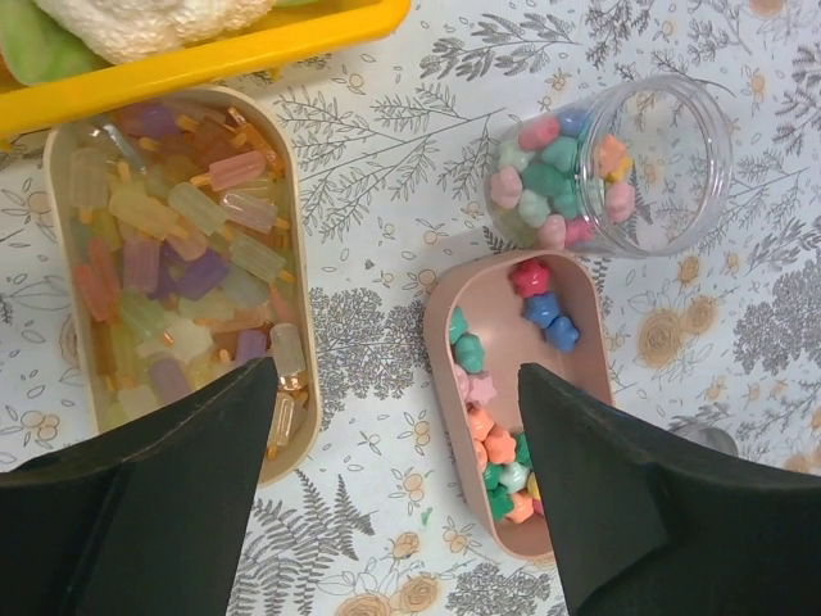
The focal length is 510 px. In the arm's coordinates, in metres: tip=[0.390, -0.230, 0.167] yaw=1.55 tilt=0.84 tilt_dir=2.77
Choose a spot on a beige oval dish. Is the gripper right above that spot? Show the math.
Beige oval dish: at (480, 295)
Spot straight below the gripper: (322, 327)
Error right in the picture ≈ 0.108 m
Error up in the picture ≈ 0.011 m
Picture right, in the arm's axes = (cos(yaw), sin(yaw)) = (cos(1.55), sin(1.55)) = (0.021, 1.000)
Picture up, in the arm's axes = (-sin(yaw), cos(yaw)) = (-1.000, 0.021)
Move = error right × picture right + error up × picture up = 0.108 × (0.021, 1.000) + 0.011 × (-1.000, 0.021) = (-0.009, 0.108) m
Target = tip + move = (0.390, -0.230) + (-0.009, 0.108) = (0.381, -0.122) m
Distance to move = √((-0.009)² + 0.108²) = 0.108 m
Lined up (within 0.02 m)? 0.108 ≥ 0.02, so no
